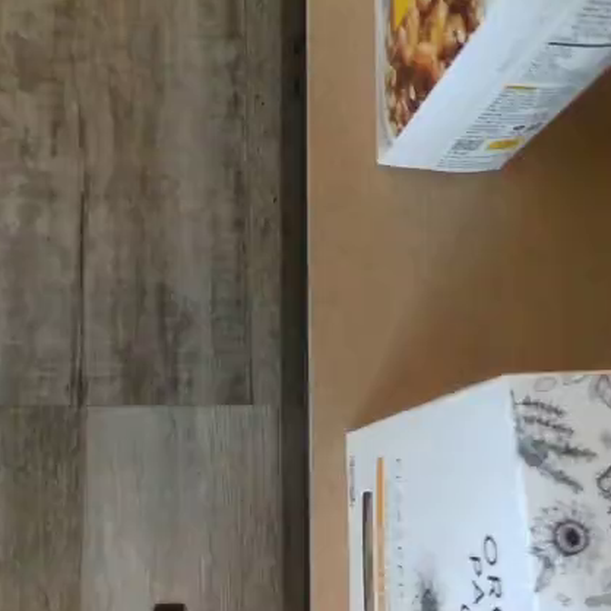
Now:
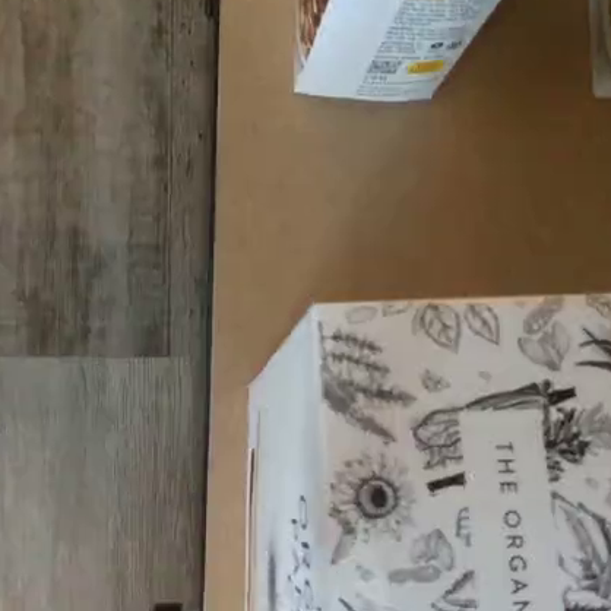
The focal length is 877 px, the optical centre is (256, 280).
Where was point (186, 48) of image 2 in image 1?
[260, 119]
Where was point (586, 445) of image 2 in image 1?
out of view
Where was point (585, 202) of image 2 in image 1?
out of view
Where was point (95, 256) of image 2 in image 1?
[182, 312]
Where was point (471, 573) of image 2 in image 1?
out of view
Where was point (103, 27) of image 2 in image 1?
[184, 99]
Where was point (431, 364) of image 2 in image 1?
[608, 426]
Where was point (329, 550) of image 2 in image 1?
[532, 581]
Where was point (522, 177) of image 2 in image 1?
[585, 241]
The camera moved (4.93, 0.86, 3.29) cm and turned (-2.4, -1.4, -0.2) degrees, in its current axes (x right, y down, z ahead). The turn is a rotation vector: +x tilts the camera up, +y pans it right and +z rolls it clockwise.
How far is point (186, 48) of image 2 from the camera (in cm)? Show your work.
Same point in image 1: (260, 119)
Lens distortion: small
Corrected for the turn = (260, 119) rotated by (2.4, 1.4, 0.2) degrees = (282, 81)
Shift in x = 282 - 186 = 96 px
Pixels from centre = 282 - 256 = 26 px
Depth = (focal length * move right - pixels from centre * move ahead) / shift = (877 * 4.93 - 26 * 3.29) / 96 = (4323.61 - 85.54) / 96 = 4238.07 / 96 = 44.1 cm
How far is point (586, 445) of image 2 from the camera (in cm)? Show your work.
Same point in image 1: out of view, so can't triangulate
Depth: about 15.7 cm
